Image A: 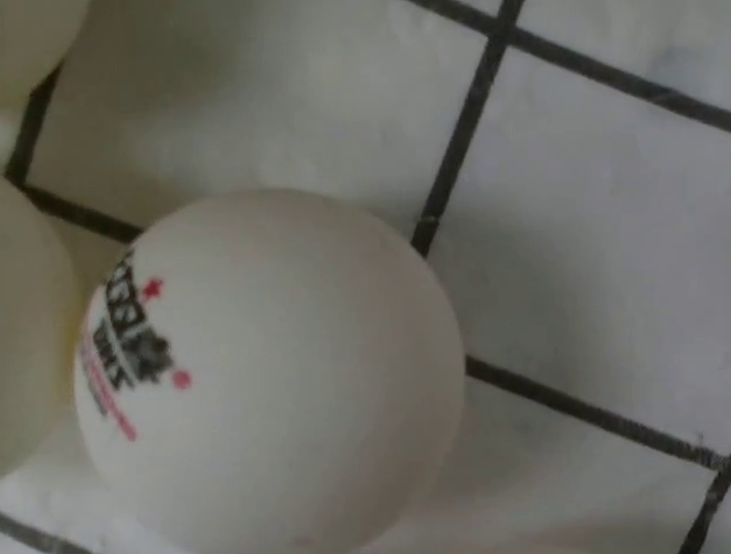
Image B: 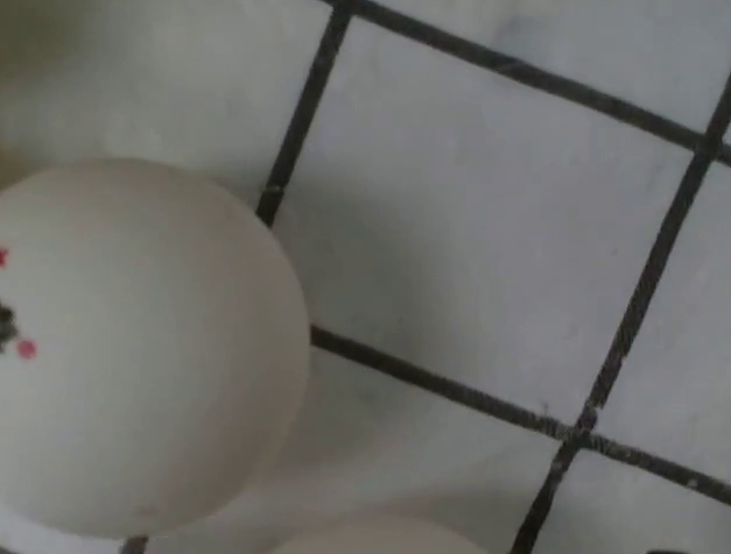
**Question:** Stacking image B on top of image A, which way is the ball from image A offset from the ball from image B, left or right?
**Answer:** Right

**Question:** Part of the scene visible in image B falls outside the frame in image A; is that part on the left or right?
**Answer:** Right

